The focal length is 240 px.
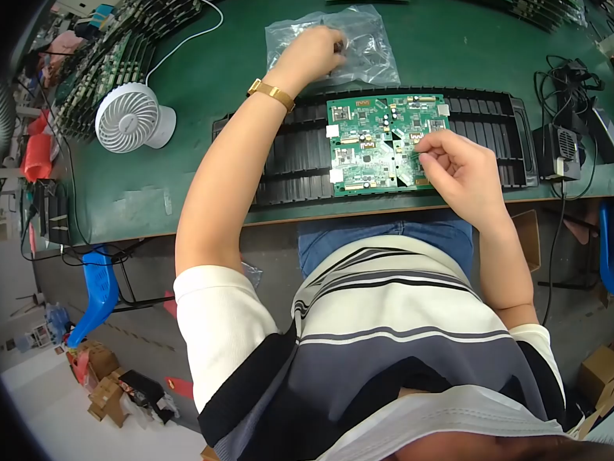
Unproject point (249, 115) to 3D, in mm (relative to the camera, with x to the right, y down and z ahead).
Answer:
(-59, -109, 211)

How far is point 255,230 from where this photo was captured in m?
1.12

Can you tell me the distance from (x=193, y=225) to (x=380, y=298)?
21.2cm

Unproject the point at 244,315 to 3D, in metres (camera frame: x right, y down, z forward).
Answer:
(-0.058, 0.076, 0.203)

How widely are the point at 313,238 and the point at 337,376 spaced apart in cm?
31.5

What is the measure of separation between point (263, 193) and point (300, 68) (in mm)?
171

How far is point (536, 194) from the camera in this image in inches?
9.21

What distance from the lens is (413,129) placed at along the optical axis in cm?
23.9

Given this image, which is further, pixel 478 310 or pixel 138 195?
pixel 138 195

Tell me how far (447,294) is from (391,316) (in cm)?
7.9

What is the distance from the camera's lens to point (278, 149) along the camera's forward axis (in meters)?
0.32

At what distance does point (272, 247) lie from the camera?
43.69 inches

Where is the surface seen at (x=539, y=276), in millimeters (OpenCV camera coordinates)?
(1173, 251, 784)

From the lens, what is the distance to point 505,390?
0.13 metres

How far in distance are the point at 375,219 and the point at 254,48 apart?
394 mm

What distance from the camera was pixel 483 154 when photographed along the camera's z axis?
162mm

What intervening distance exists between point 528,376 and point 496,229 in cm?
15.9

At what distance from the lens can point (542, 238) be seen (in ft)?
2.43

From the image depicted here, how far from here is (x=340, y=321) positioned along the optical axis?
243 millimetres
